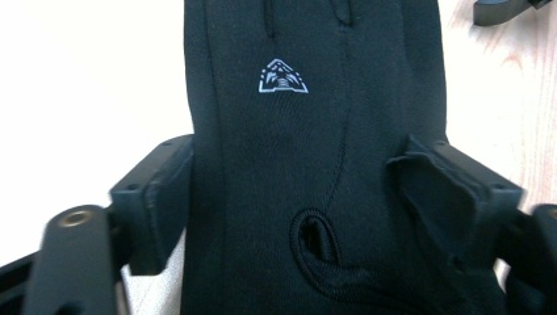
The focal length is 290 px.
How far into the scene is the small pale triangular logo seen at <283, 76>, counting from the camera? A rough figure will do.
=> Depth: 0.10 meters.
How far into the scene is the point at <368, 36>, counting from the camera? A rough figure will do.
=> Depth: 0.11 meters.
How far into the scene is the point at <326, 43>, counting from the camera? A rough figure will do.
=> Depth: 0.11 meters.
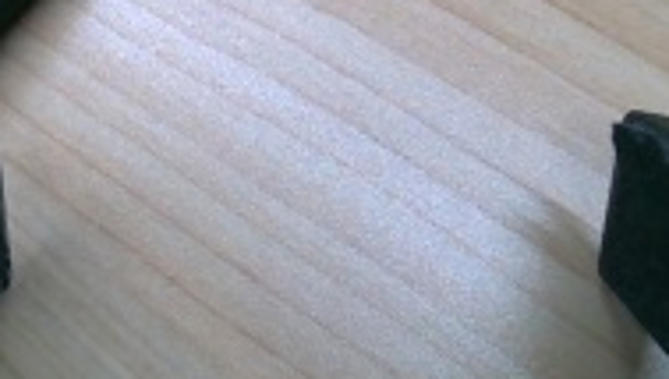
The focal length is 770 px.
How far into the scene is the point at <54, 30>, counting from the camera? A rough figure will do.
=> Depth: 0.11 meters.
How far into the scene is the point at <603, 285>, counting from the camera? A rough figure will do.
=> Depth: 0.11 meters.
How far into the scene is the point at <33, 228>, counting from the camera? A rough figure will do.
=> Depth: 0.10 meters.
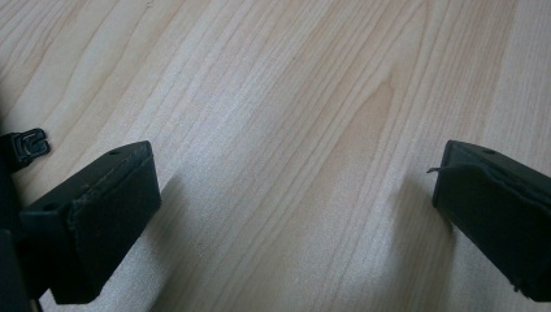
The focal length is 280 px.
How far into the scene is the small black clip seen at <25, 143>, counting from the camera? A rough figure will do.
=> Depth: 0.10 meters.
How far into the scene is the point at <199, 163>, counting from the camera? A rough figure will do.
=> Depth: 0.10 meters.
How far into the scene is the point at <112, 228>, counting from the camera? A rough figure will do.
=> Depth: 0.06 meters.
